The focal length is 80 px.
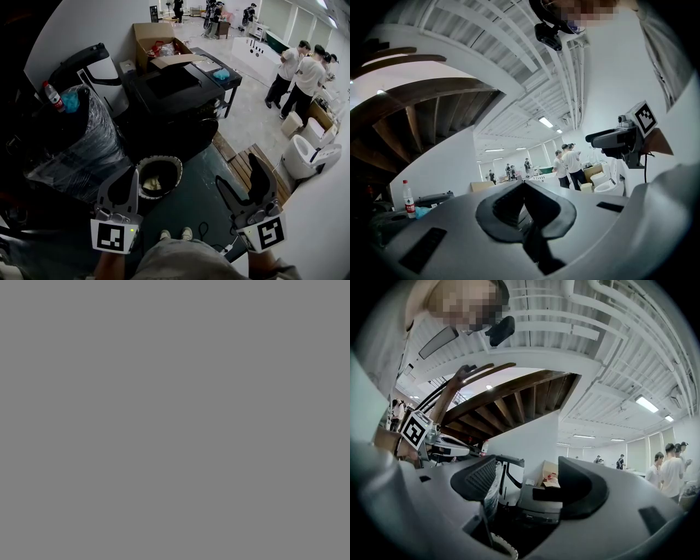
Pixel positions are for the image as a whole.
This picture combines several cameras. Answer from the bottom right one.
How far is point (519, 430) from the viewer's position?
202.8 cm

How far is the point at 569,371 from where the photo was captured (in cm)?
98.6

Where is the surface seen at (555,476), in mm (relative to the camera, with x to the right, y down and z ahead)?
(509, 989, 1197)

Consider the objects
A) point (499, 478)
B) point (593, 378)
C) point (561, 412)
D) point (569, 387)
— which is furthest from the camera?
point (561, 412)

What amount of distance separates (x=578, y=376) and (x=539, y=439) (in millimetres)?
1535

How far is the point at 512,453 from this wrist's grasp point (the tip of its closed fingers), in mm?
1949

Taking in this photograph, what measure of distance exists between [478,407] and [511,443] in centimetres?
127.4

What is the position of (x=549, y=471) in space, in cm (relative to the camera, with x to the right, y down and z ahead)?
(50.7, 115.4, 158.3)

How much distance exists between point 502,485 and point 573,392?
200.3 cm

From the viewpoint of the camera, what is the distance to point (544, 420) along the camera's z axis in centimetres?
211.8

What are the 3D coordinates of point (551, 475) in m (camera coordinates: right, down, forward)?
(0.415, 0.956, 1.185)

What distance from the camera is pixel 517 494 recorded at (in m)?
1.106

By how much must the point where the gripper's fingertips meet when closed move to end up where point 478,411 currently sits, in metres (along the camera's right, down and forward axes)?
(-0.632, -0.154, 0.930)

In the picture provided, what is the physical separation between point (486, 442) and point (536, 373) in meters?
1.068

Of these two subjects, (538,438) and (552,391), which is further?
(538,438)

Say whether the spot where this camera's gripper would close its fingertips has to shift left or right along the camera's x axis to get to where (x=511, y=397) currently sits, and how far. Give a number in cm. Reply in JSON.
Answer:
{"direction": "left", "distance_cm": 19.3}

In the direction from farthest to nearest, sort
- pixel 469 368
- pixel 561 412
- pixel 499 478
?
pixel 561 412
pixel 469 368
pixel 499 478

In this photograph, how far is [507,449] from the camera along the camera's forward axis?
6.224 ft

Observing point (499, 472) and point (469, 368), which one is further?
point (469, 368)

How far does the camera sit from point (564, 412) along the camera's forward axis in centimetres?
201.1

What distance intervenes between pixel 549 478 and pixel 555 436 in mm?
1071

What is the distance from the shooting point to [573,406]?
1.721 meters

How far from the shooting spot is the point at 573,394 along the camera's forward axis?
1.382 meters

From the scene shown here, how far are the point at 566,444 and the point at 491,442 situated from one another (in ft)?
19.213

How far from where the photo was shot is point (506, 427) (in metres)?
2.046

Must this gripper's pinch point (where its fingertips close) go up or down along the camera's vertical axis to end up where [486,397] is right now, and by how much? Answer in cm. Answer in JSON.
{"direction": "up", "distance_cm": 31.1}
